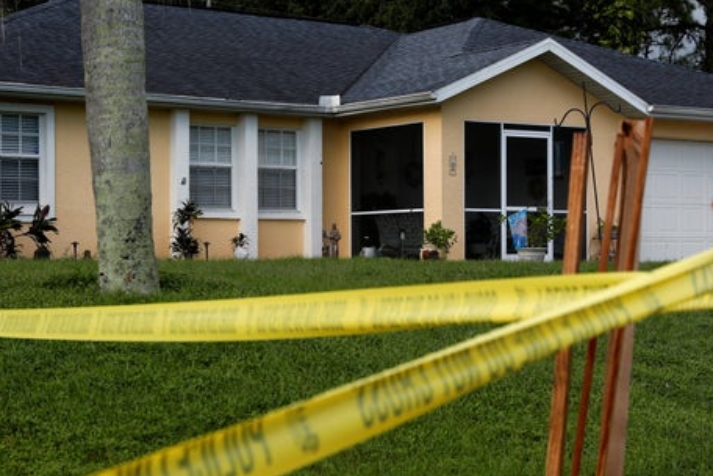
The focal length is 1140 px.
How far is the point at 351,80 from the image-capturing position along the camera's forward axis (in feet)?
68.8

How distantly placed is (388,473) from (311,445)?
4124 millimetres

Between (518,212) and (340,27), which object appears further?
(340,27)

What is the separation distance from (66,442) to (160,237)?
1209 cm

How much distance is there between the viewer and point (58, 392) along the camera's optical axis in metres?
6.72

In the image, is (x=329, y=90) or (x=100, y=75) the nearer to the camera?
(x=100, y=75)

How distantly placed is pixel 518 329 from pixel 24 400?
5237 mm

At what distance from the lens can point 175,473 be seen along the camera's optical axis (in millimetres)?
1644

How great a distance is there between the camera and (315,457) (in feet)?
5.45

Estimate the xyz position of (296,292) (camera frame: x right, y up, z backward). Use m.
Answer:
(-0.54, -0.48, -10.19)

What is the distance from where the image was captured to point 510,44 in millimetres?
20447

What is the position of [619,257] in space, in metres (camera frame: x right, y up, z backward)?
(0.62, -0.05, -2.70)

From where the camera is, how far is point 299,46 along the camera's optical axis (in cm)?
2237

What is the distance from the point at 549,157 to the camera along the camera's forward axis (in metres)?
20.1

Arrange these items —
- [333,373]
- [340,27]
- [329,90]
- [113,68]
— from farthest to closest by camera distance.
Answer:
[340,27] → [329,90] → [113,68] → [333,373]

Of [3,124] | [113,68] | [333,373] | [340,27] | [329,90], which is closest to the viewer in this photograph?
[333,373]

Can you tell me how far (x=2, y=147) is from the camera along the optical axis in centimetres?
1679

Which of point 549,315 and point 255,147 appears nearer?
point 549,315

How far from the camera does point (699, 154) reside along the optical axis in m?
21.6

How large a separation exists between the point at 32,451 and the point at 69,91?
38.7 feet

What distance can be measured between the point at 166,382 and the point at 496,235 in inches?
506

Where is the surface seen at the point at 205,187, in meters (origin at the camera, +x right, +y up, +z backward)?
(-2.50, 0.84, -18.75)

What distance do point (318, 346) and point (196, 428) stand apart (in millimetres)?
1875
